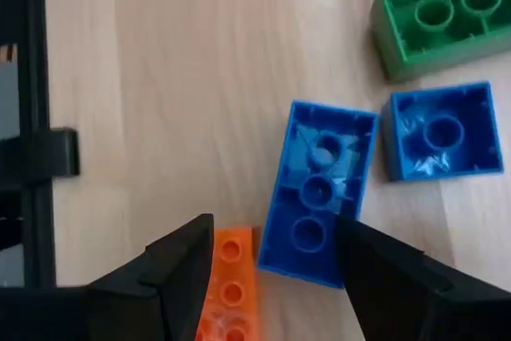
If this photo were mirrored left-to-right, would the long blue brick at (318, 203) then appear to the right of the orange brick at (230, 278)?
No
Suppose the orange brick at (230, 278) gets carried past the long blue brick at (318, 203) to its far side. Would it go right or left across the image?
Right
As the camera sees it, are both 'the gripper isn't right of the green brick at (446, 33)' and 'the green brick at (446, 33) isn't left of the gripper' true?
Yes
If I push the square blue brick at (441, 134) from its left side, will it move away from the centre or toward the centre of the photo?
Away from the centre
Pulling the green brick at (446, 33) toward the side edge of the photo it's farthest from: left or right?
Left
